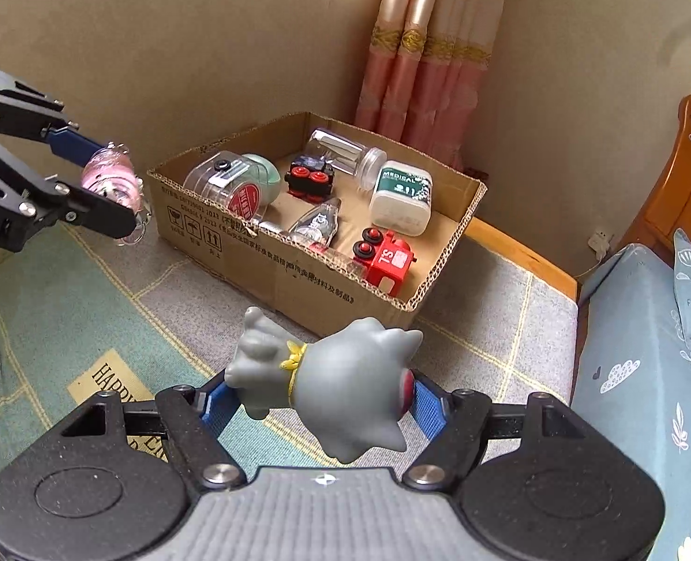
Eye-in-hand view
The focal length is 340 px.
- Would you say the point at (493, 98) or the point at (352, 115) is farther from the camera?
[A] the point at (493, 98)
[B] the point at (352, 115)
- [A]
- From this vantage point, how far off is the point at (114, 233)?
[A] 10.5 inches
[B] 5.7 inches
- [B]
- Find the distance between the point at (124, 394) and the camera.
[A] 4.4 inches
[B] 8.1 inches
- [B]
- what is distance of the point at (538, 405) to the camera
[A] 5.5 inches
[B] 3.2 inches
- [B]
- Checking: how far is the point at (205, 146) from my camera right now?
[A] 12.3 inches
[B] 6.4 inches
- [A]
